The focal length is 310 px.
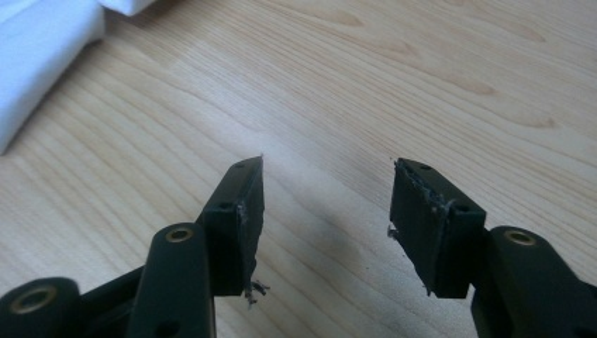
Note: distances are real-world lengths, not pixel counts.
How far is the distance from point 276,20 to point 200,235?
0.152 m

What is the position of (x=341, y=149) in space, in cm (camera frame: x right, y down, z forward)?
(2.1, -0.9, 14.7)

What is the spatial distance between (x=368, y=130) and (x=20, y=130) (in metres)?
0.165

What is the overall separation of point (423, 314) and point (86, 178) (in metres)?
0.152

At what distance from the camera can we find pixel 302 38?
175 millimetres

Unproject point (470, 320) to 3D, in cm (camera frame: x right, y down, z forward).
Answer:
(6.7, 5.9, 11.8)

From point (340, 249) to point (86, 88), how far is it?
0.147 m

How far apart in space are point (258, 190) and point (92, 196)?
0.086 metres

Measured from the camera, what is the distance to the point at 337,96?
0.523ft

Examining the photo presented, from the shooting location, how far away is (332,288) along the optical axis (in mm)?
121

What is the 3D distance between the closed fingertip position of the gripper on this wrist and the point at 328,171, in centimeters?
3.0

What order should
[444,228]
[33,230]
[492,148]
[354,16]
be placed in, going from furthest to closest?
[354,16]
[492,148]
[33,230]
[444,228]

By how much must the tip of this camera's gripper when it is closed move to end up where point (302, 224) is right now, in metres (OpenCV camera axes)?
(-0.007, 0.017, 0.018)

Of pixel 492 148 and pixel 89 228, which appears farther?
pixel 492 148

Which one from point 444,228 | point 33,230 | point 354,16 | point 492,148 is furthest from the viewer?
point 354,16

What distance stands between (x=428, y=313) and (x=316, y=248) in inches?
1.96

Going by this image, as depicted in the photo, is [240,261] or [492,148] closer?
[240,261]

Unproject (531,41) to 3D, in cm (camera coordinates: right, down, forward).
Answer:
(14.1, -7.7, 18.4)

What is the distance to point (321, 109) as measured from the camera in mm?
156

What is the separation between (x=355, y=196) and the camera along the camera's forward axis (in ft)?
0.450

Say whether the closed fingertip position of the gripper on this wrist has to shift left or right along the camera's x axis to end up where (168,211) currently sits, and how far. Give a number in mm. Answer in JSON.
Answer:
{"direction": "left", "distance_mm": 64}

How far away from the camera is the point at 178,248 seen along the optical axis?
0.064 m

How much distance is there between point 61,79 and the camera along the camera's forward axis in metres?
0.155

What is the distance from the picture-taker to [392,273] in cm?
12.4

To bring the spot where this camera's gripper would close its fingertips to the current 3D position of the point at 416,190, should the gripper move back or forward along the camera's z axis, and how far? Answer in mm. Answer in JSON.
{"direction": "back", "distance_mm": 30}

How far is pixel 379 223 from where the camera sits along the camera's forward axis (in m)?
0.133
